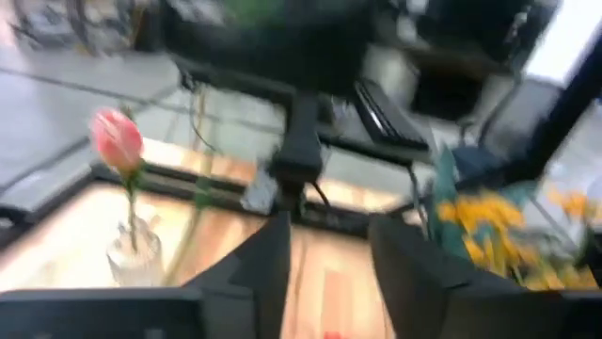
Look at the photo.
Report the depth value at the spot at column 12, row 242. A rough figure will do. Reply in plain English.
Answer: About 44 cm.
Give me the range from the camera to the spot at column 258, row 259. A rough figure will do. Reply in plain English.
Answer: About 7 cm from the camera.
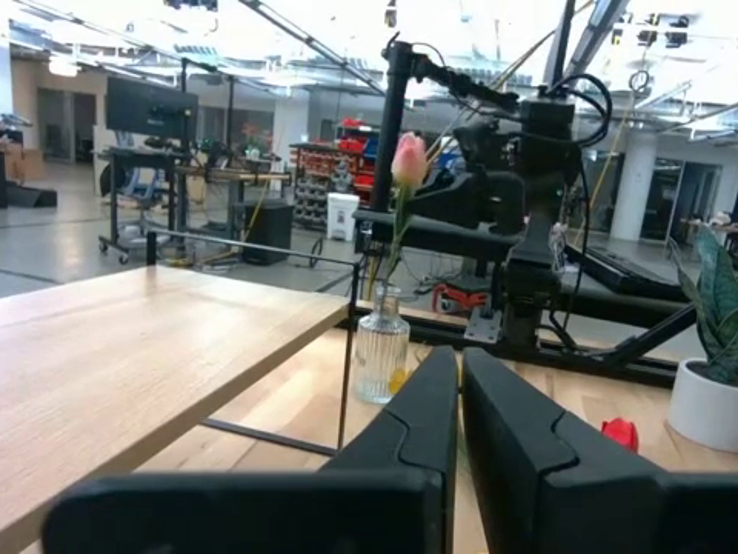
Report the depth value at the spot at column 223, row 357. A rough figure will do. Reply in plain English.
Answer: About 28 cm.
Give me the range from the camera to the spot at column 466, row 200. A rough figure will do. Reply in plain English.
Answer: About 54 cm from the camera.
